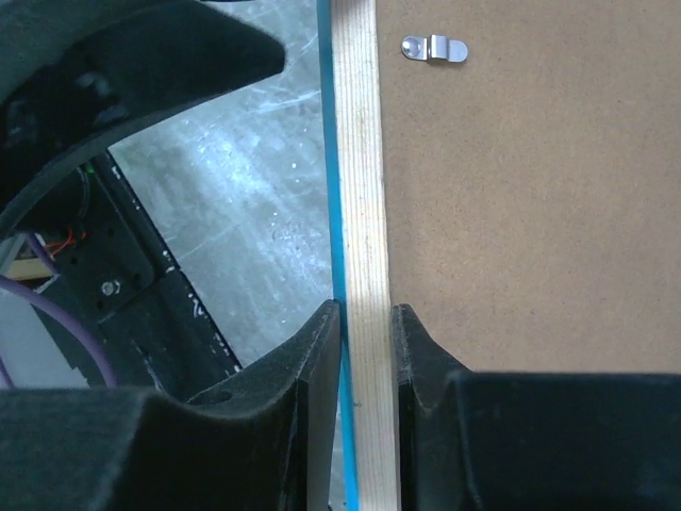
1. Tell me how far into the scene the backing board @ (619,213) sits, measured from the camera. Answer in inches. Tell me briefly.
7.2 inches.
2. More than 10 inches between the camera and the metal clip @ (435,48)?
No
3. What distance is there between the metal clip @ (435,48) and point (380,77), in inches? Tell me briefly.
Roughly 0.9 inches in a straight line.
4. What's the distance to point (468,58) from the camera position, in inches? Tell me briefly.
I'd say 6.3 inches.
